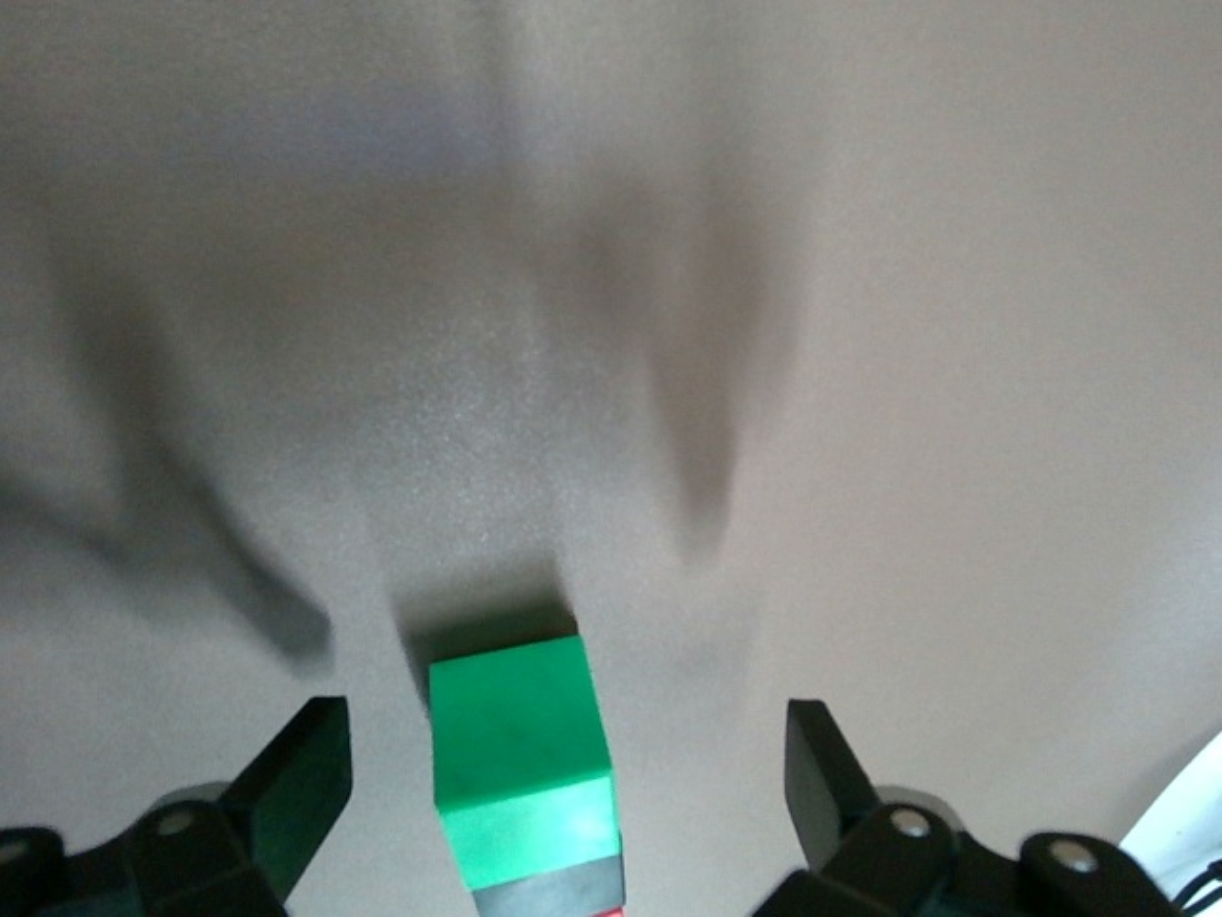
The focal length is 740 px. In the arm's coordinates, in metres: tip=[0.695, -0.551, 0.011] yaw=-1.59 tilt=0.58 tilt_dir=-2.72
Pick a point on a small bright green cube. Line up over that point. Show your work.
Small bright green cube: pixel (524, 784)
Going straight down, the gripper lands at: (569, 746)
Gap right in the picture ≈ -0.011 m
Gap up in the picture ≈ 0.020 m (as if seen from straight overhead; perspective puts the point's pixel below the landing spot)
Picture right, in the arm's axes = (cos(yaw), sin(yaw)) = (cos(-1.59), sin(-1.59)) = (-0.019, -1.000)
Picture up, in the arm's axes = (-sin(yaw), cos(yaw)) = (1.000, -0.019)
Move = gap right × picture right + gap up × picture up = -0.011 × (-0.019, -1.000) + 0.020 × (1.000, -0.019) = (0.020, 0.011) m
Goal = tip + move = (0.695, -0.551) + (0.020, 0.011) = (0.715, -0.540) m
Distance to move = √(0.020² + 0.011²) = 0.023 m
Lined up before moving (within 0.02 m)? 0.023 ≥ 0.02, so no
